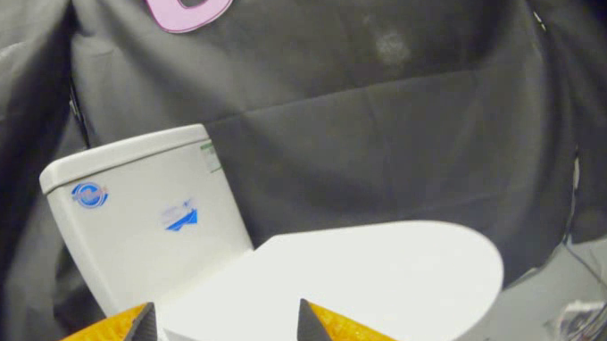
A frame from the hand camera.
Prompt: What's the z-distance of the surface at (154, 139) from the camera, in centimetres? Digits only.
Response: 43.1

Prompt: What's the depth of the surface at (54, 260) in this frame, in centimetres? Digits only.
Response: 46.3

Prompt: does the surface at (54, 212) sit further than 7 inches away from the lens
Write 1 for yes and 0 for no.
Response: 1

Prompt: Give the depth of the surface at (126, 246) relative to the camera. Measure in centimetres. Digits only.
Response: 34.8

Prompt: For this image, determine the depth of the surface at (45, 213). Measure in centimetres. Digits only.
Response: 52.4

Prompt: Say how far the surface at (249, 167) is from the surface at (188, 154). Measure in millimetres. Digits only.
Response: 270

